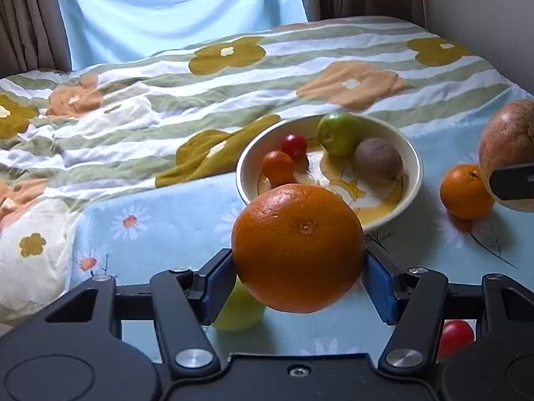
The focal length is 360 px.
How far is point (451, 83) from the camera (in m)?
0.865
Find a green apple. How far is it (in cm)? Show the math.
Location: (341, 131)
Edge pixels: (317, 134), (362, 134)
Apparent span = 362 - 317 = 45 px
Real span ~ 5.2 cm
Depth = focal length * real span / apparent span = 360 * 5.2 / 45 = 41.6 cm
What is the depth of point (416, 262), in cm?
31.4
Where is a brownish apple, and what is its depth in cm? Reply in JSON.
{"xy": [526, 131], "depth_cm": 17.0}
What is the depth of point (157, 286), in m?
0.093
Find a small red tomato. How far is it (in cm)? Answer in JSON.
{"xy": [457, 334], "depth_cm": 23.0}
